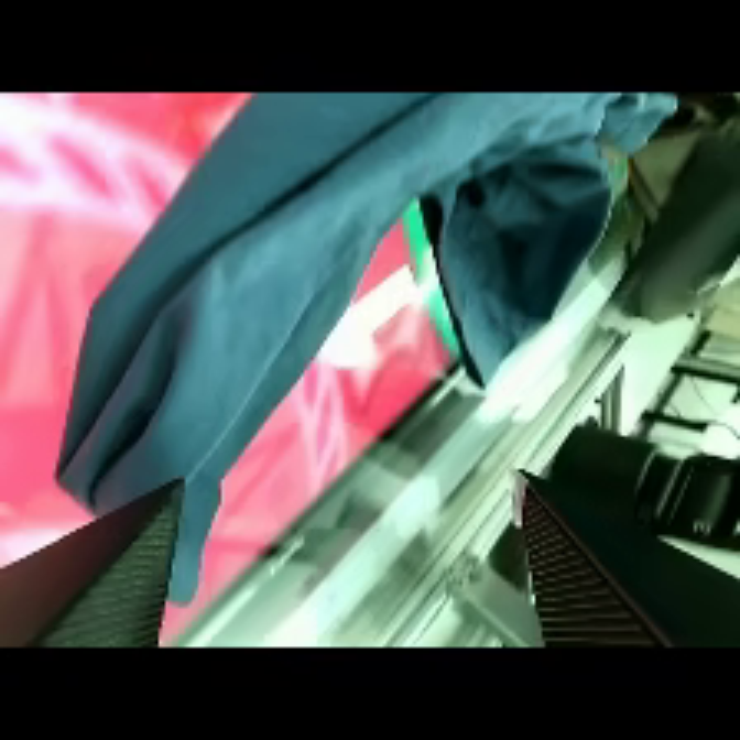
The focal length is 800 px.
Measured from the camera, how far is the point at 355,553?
17.93 inches

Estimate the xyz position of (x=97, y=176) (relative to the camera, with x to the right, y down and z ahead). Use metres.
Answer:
(-0.081, -0.067, 0.259)

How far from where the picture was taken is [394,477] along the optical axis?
488 millimetres

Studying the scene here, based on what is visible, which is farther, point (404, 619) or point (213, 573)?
point (404, 619)

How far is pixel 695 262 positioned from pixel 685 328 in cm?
34.0

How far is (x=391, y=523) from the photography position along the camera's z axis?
0.482 m

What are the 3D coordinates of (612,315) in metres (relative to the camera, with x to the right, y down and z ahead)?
(0.257, -0.065, 0.762)

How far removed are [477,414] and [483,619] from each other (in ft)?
0.447

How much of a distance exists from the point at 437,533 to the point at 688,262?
1.162ft

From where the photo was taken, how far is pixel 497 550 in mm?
610

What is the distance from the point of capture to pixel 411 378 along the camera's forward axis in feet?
1.589

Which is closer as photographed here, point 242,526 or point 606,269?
point 242,526

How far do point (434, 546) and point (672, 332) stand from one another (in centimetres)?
55.3

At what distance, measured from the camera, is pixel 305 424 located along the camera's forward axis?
402 mm

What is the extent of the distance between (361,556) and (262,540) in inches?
3.23

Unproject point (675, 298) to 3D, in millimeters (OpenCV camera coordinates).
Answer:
(322, -82, 772)

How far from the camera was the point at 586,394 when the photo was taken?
27.40 inches

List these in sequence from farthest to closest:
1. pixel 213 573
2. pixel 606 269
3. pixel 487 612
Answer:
pixel 606 269 → pixel 487 612 → pixel 213 573

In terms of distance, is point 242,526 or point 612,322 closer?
point 242,526

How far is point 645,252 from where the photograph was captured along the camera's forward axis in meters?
0.728

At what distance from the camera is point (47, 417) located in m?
0.269

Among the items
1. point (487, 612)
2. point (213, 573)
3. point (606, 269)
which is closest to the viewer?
point (213, 573)

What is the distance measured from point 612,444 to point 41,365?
19.70 inches
